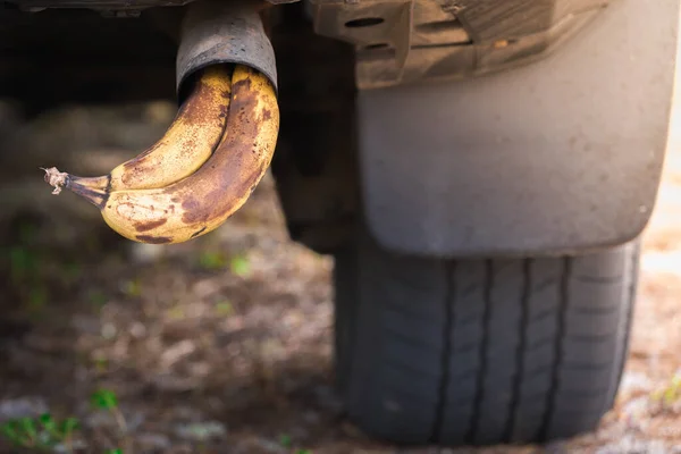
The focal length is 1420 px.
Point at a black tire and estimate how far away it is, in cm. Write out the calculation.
Position in the image: (480, 343)
Edges: (337, 352), (628, 336)
Size in pixels = sqrt((628 - 337)**2 + (352 - 336)**2) = 291 px
Real size ~ 25.5 cm
Distance = focal length * real size / size in pixels = 1420 * 25.5 / 291 = 124.4 cm
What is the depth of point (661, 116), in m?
1.03
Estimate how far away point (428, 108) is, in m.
1.05
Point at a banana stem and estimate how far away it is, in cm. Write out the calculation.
Position in the image: (76, 185)
Edges: (41, 168), (106, 198)
Size in pixels = sqrt((106 - 41)**2 + (198 - 168)**2) = 72 px
Real size ~ 4.0 cm
Distance = focal length * real size / size in pixels = 1420 * 4.0 / 72 = 78.9 cm
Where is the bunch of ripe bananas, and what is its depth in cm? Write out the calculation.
Position in the image: (191, 162)
Edges: (109, 226), (275, 97)
Size in pixels = sqrt((275 - 109)**2 + (226 - 97)**2) = 210 px
Real size ~ 12.4 cm
Distance = focal length * real size / size in pixels = 1420 * 12.4 / 210 = 83.8 cm
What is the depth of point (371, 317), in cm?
126.5
